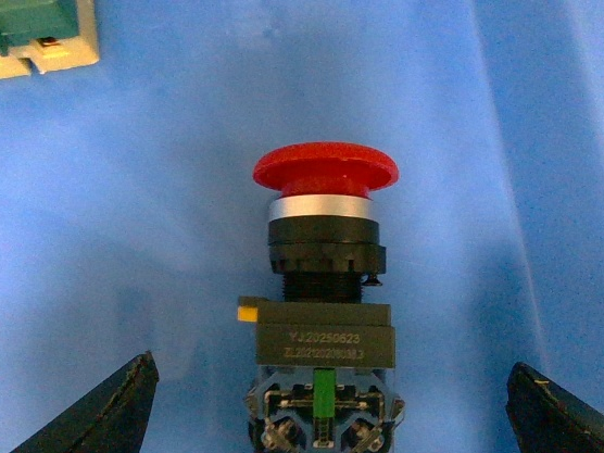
end effector lateral offset to the green-and-cream oblong switch near (21, 37): 85 millimetres left
the green-and-cream oblong switch near (21, 37) along-axis offset from the gripper tips: 63 millimetres
the small push-button switch near (325, 273) forward distance from tips along the gripper's axis: 11 millimetres
